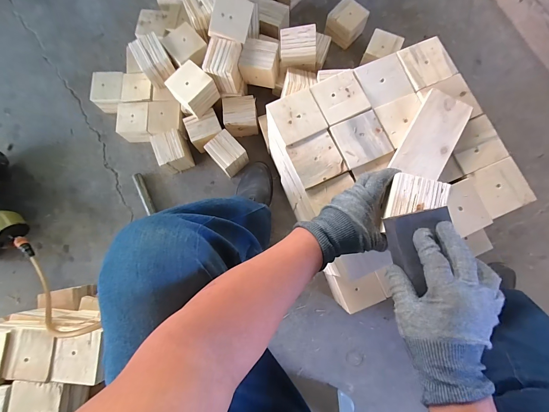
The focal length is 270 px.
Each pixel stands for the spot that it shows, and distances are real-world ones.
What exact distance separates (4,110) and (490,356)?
1.512 m

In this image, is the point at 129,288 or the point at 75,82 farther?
the point at 75,82

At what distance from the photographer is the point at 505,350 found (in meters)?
0.464

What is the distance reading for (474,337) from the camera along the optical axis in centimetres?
27.7

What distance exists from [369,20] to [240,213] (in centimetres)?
80.4

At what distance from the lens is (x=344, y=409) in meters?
0.635

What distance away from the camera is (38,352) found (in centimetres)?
48.8

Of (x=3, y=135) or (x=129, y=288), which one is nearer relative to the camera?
(x=129, y=288)

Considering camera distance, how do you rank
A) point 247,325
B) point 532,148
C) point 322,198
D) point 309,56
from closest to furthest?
point 247,325 < point 322,198 < point 309,56 < point 532,148

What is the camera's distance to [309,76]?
719mm

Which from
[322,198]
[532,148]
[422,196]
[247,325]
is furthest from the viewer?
[532,148]

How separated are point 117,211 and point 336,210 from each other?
0.687 meters

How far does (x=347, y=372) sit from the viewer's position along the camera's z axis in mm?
718

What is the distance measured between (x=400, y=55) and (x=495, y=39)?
0.615 meters

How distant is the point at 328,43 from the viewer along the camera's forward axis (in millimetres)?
799

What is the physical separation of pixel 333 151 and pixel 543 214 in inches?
27.77

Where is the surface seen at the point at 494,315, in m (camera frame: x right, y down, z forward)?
(0.243, 0.121, 0.299)

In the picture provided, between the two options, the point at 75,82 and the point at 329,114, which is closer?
the point at 329,114

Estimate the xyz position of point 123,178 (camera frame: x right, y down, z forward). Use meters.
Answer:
(-0.473, -0.085, 0.846)

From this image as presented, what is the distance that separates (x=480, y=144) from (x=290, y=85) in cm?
43.4

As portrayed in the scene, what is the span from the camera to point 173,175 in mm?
825

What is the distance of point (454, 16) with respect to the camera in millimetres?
867

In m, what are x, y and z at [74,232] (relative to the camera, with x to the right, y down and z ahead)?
(-0.600, 0.079, 0.813)
